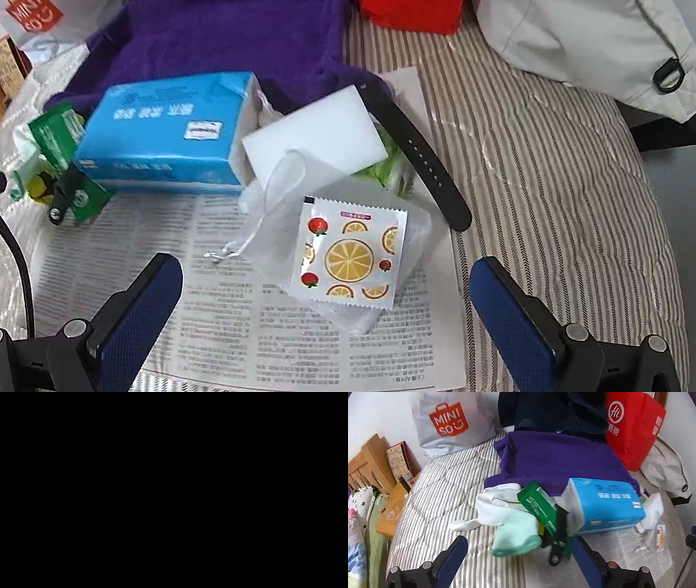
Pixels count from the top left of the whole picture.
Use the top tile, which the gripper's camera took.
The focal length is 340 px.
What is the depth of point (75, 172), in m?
0.255
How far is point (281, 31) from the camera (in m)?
0.361
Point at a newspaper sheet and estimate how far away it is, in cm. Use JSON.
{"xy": [319, 342], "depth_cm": 19.0}
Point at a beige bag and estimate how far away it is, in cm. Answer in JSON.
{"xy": [589, 0], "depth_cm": 19.7}
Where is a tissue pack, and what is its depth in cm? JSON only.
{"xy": [166, 132], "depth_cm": 22.5}
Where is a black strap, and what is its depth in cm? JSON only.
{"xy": [422, 154], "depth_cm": 23.6}
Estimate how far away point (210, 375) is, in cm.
18.0
